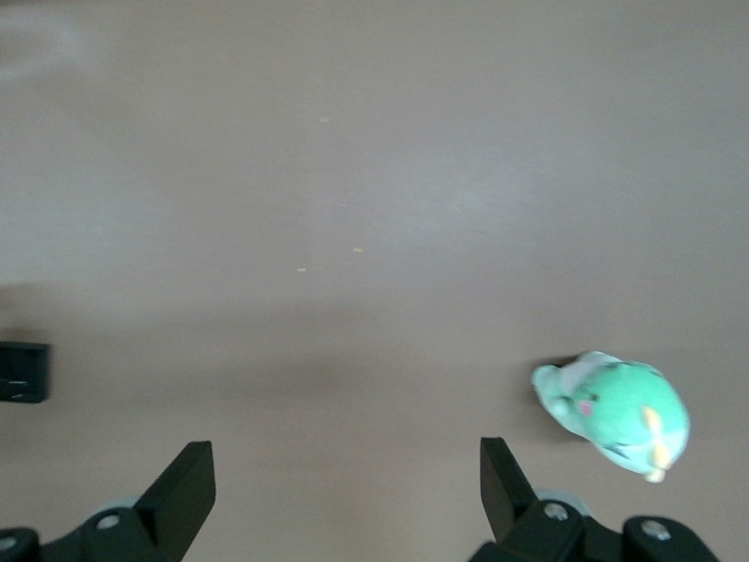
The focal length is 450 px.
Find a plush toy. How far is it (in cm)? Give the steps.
Position in the image: (614, 417)
Endpoints: (564, 365), (684, 451)
Size in pixels = sqrt((684 - 564)^2 + (451 - 365)^2) = 148 px
True size ≈ 15.7 cm
Depth = focal length * true size / size in pixels = 450 * 15.7 / 148 = 47.7 cm
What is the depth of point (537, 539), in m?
0.10
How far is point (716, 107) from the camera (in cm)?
58.2
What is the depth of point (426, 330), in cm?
62.1
